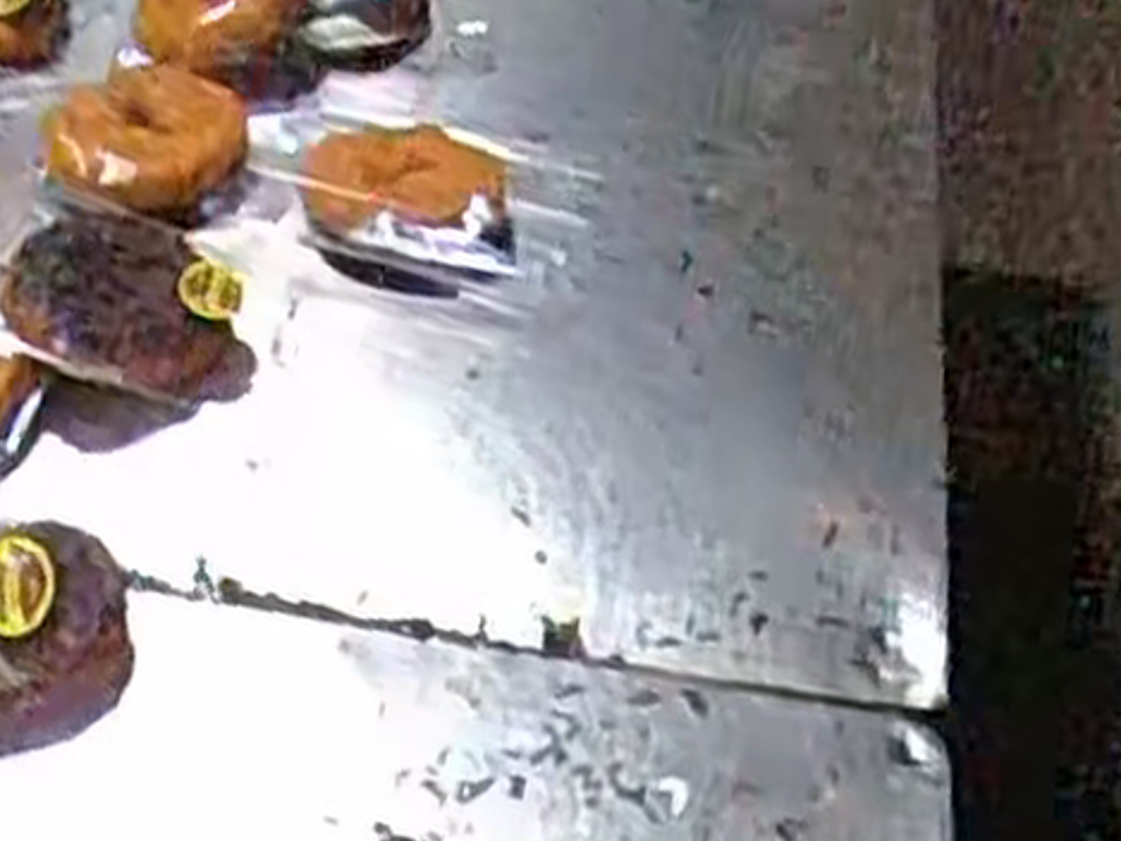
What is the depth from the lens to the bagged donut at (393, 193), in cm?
94.0
